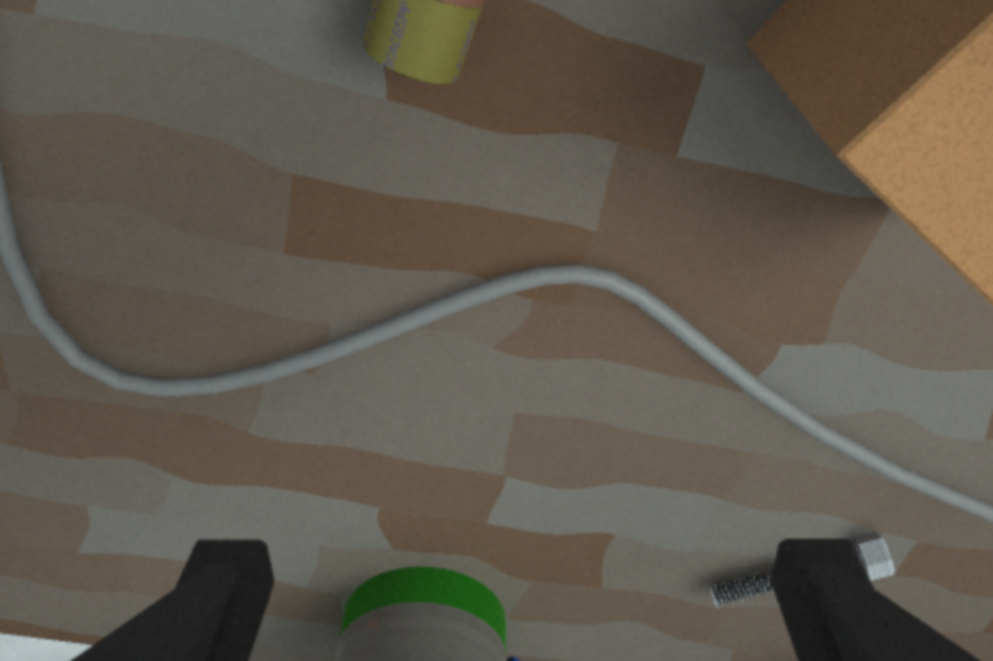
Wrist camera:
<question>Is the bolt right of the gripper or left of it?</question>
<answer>right</answer>
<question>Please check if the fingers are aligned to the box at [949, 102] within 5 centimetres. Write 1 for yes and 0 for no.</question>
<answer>0</answer>
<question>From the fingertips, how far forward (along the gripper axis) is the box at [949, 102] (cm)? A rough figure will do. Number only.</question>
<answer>5</answer>
